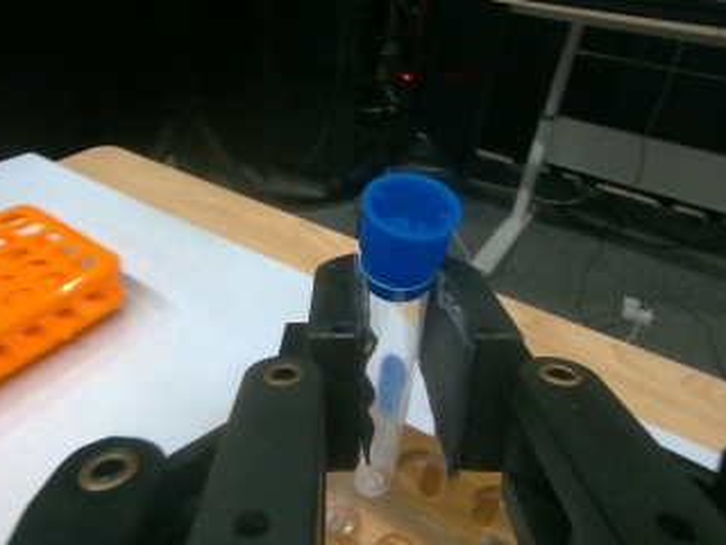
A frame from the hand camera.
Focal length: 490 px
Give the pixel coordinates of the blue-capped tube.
column 398, row 330
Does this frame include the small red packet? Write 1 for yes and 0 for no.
0
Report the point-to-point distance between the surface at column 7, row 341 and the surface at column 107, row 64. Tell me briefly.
1.319 meters
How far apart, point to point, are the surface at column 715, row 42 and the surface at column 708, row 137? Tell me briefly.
Estimated: 0.855 meters.
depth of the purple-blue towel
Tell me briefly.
I can't see the purple-blue towel here.
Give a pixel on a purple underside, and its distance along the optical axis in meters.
I can't spot any purple underside.
